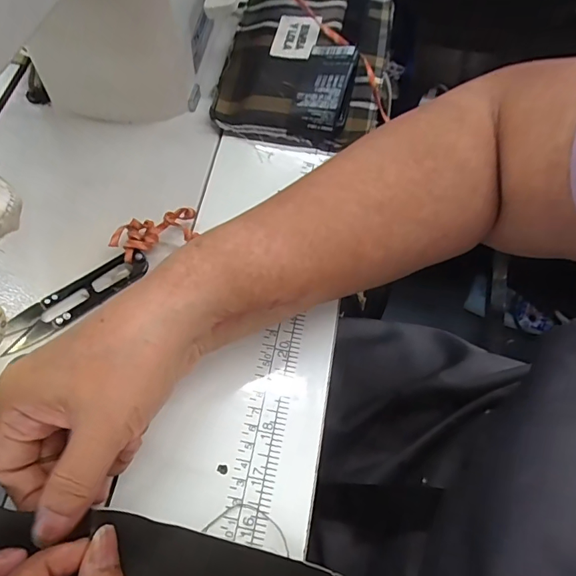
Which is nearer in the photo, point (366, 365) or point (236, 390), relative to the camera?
point (236, 390)

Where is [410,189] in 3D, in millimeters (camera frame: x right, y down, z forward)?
(63, -50, 247)

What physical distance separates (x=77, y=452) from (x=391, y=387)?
1.011ft

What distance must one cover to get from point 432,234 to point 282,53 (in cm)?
21.9

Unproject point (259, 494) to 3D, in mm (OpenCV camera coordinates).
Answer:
(-15, 111, 238)

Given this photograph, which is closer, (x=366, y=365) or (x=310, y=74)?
(x=310, y=74)

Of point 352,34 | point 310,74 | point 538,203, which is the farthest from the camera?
point 352,34

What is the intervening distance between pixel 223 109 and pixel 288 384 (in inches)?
8.87

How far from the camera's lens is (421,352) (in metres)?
0.48

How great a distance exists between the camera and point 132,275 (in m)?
0.29

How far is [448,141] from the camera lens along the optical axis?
25.4 centimetres

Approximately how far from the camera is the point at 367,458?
429mm

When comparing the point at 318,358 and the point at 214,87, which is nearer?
the point at 318,358

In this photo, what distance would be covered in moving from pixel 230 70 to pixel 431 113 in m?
0.19

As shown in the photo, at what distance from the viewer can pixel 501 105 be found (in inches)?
10.28

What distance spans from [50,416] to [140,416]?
1.66 inches

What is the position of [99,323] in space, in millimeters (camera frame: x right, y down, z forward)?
(-83, 16, 197)

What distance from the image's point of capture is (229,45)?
40.0 centimetres

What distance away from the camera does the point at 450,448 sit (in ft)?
1.24

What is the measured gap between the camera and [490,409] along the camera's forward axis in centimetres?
39.8

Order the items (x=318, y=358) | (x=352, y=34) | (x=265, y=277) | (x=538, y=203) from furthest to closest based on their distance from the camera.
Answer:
(x=352, y=34) → (x=318, y=358) → (x=538, y=203) → (x=265, y=277)

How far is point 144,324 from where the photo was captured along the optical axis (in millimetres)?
196

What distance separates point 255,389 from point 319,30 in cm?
29.5
